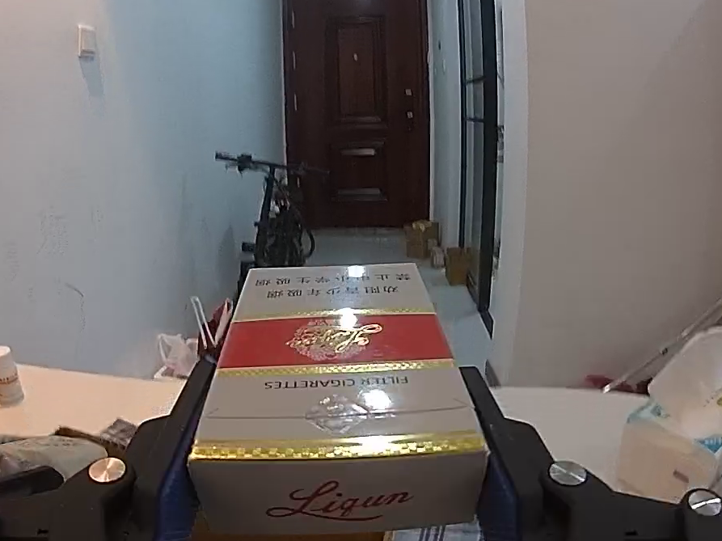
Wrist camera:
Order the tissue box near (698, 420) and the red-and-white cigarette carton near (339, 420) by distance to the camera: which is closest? The red-and-white cigarette carton
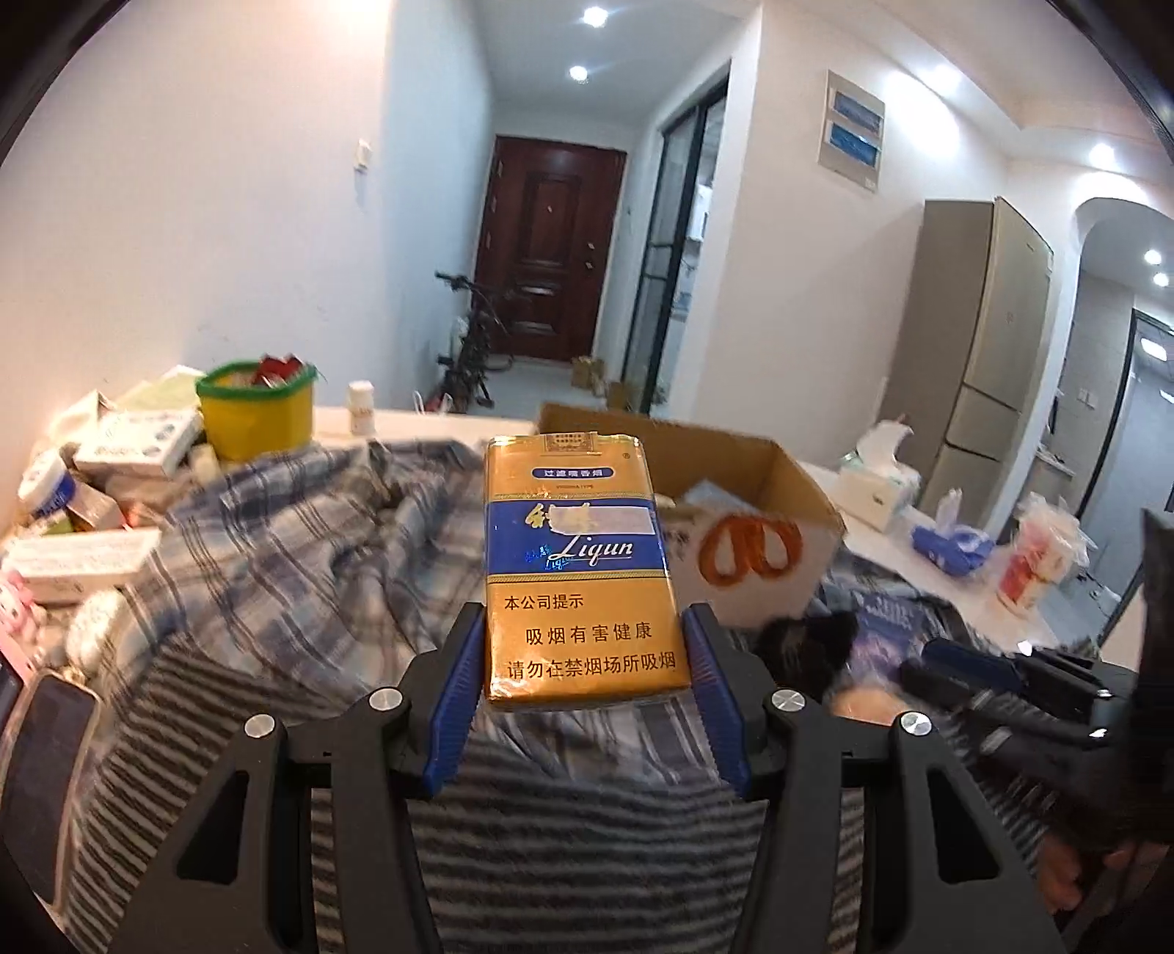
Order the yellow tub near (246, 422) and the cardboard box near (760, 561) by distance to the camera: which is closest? The cardboard box
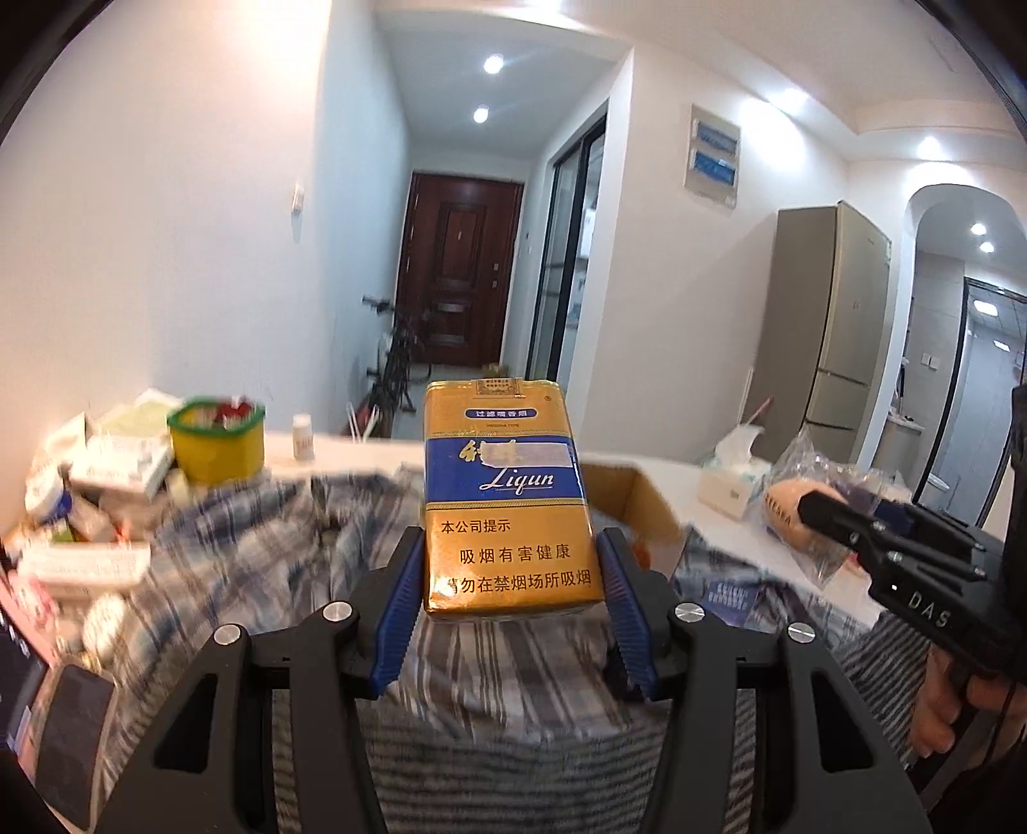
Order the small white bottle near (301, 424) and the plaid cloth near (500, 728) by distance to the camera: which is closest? The plaid cloth
